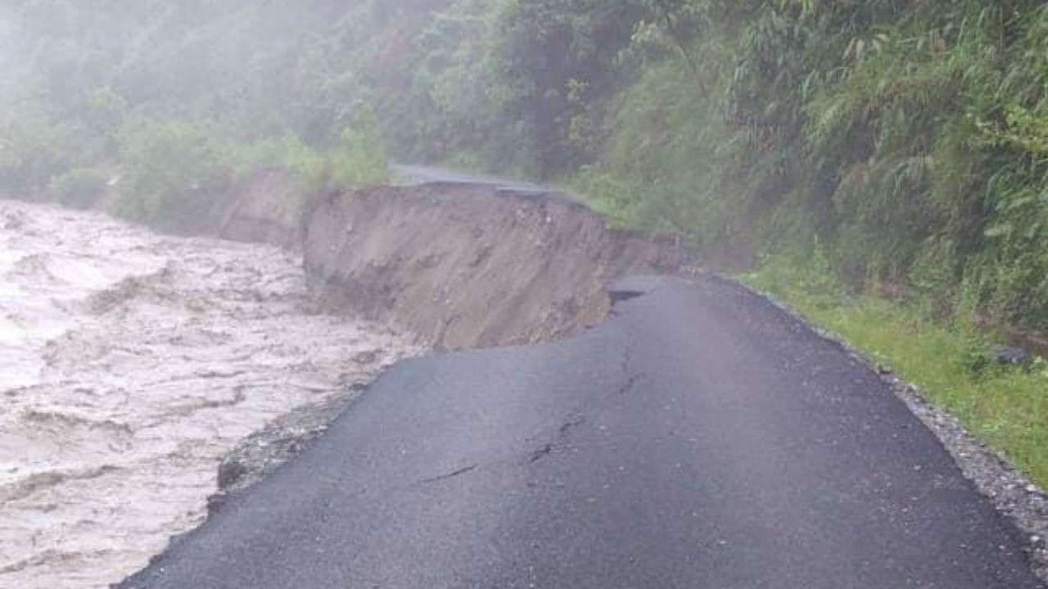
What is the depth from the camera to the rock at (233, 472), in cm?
820.3
